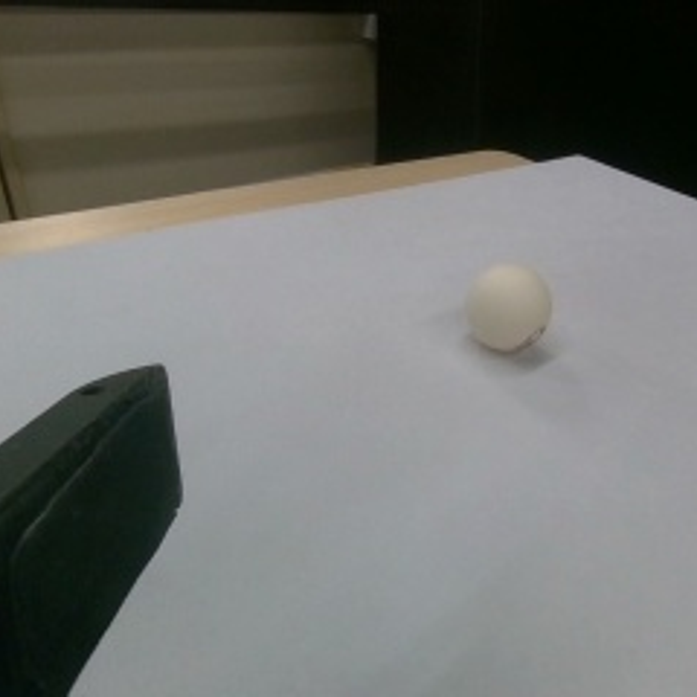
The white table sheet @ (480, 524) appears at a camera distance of 20.8 cm.
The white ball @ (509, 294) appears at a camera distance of 27.4 cm.
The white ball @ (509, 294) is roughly 3.7 cm across.
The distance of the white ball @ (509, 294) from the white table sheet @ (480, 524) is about 10.7 cm.
